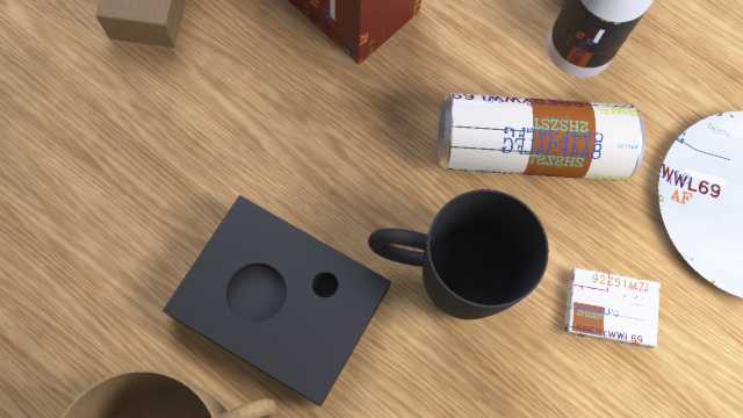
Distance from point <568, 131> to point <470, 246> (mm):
102
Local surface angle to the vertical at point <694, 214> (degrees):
90
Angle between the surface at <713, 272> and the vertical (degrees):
61
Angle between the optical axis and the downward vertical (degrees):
17
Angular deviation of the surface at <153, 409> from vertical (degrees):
90
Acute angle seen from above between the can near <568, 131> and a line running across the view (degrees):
3
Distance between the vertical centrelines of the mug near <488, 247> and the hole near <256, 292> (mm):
142
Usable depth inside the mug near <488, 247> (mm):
77
